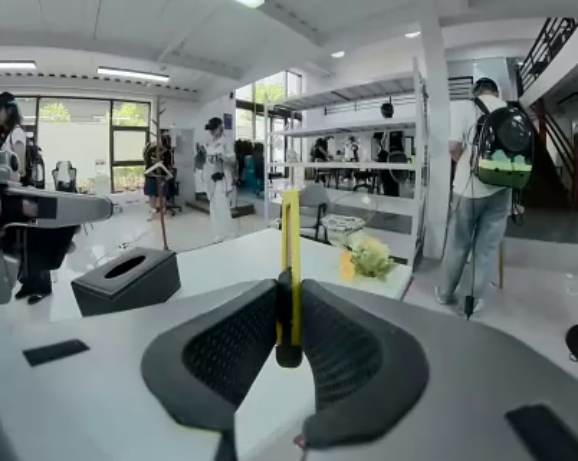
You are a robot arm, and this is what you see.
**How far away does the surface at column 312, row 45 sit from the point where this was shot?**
233.8 cm

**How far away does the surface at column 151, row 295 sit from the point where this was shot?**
40.8 cm

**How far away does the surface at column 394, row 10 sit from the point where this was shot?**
150.6 cm

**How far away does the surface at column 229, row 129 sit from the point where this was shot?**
543.5 cm

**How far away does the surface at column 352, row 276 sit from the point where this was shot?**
52.7 cm

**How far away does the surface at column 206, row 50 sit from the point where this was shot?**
260.1 cm

